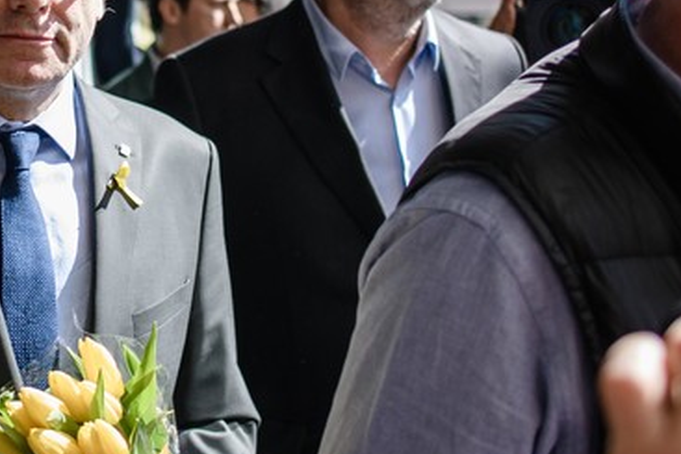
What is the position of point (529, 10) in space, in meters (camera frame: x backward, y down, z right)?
(-3.53, -0.53, 0.46)

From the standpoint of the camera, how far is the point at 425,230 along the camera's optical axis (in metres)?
1.47

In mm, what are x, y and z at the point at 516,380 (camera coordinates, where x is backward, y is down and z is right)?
(-1426, 150, 172)

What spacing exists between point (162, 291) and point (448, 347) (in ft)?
3.81

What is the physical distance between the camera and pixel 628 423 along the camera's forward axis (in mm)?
865

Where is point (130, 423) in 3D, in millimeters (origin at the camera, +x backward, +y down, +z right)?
(-2068, 278, -296)

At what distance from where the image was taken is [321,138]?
3.62 m

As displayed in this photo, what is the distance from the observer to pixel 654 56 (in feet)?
5.22

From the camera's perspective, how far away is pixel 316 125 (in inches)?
143

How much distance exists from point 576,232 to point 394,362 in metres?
0.22

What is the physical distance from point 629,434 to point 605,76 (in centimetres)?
78

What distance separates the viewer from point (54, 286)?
240 cm

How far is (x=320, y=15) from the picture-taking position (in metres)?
3.92

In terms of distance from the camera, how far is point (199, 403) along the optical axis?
102 inches

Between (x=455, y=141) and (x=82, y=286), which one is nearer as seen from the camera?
(x=455, y=141)

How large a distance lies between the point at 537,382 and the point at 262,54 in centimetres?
246

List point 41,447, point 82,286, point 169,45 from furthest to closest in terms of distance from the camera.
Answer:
point 169,45, point 82,286, point 41,447

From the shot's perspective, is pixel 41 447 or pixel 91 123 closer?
pixel 41 447

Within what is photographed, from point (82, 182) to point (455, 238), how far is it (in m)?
1.24

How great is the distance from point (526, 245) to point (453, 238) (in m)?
0.07

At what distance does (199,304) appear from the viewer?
103 inches

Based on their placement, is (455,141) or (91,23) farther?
(91,23)

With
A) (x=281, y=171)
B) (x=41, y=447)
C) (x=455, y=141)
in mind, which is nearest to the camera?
(x=455, y=141)
